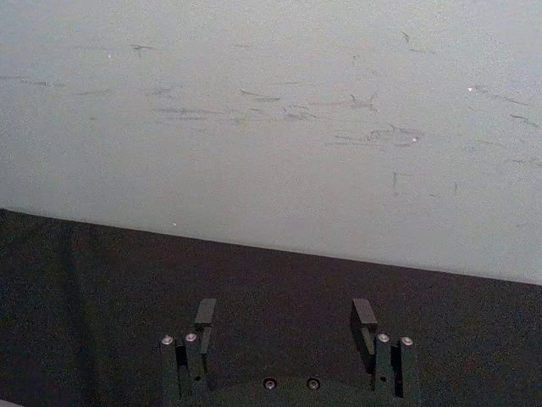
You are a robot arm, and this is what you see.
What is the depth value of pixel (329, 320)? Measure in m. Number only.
0.319
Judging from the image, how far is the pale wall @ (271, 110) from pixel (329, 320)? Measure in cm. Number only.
21.4
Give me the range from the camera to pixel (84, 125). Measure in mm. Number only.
378
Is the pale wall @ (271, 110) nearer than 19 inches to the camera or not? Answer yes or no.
yes
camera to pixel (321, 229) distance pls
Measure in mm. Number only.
395
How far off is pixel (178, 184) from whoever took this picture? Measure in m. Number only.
0.397
